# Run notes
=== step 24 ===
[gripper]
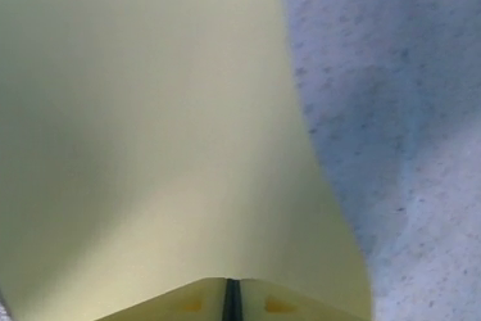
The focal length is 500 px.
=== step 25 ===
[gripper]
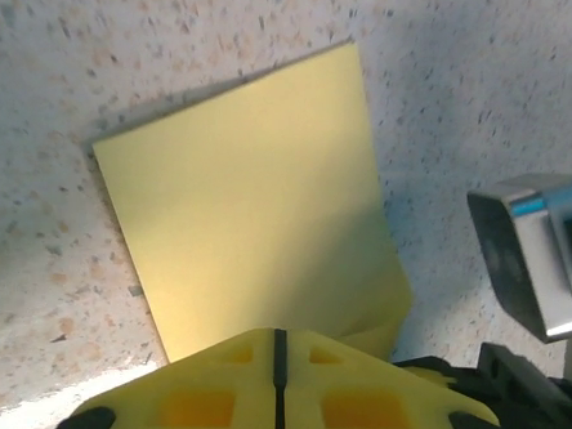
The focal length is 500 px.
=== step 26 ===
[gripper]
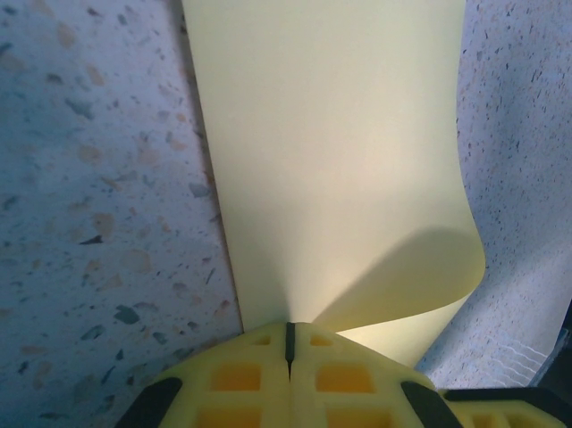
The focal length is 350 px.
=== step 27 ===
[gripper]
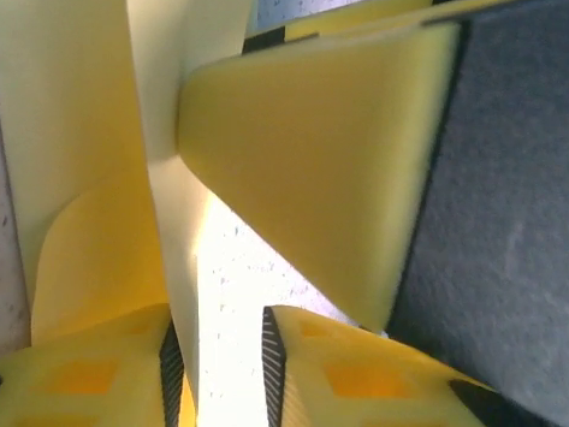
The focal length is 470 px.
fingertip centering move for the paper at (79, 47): left 0.024 meters, up 0.054 meters
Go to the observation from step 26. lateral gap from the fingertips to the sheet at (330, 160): right 0.010 meters
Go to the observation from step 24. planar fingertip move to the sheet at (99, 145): left 0.029 meters, up 0.020 meters
